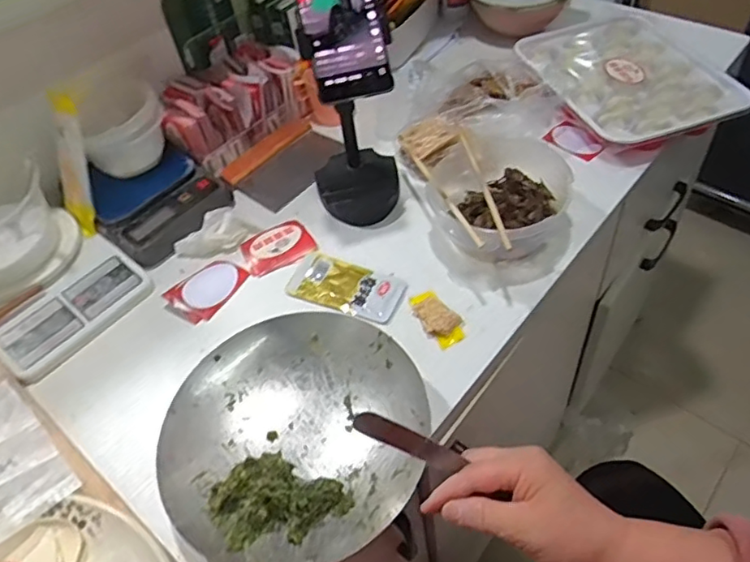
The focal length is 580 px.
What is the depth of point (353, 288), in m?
0.64
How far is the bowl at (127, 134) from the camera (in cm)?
74.2
